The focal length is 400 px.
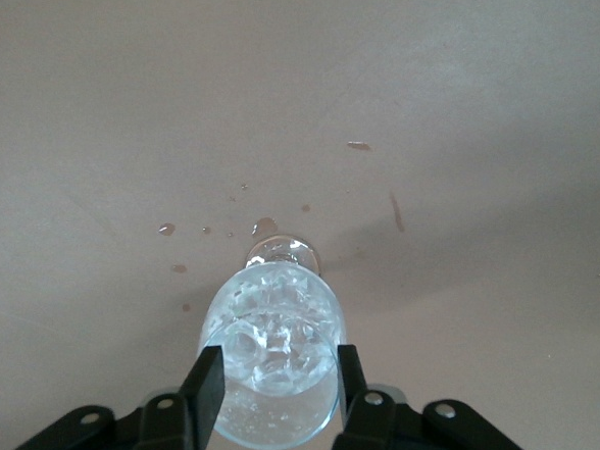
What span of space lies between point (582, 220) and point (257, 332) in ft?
1.103

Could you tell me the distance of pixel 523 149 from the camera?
13.69 inches

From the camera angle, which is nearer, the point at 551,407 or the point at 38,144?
the point at 38,144

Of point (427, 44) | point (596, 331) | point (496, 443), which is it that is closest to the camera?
point (496, 443)

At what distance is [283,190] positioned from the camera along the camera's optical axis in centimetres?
35.2

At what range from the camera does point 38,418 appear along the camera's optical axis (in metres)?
0.380

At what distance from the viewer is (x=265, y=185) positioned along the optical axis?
351 mm

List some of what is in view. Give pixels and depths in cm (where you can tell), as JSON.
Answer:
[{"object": "ice", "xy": [273, 347], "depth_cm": 17.2}, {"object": "stemmed glass", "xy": [273, 368]}]

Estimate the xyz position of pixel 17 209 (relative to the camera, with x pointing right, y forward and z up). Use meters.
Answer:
(-0.253, 0.355, 0.014)

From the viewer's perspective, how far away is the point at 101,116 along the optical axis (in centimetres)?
34.4

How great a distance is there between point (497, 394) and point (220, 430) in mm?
313

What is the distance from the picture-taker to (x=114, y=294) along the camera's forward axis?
1.193 ft

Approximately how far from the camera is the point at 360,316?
14.41 inches

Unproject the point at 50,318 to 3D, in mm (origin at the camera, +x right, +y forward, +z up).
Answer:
(-231, 367, -87)

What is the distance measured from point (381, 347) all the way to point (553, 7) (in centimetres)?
33.7

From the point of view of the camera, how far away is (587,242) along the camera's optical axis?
1.173 feet

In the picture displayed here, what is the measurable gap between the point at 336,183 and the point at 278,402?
0.215m

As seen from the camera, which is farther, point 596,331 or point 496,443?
point 596,331
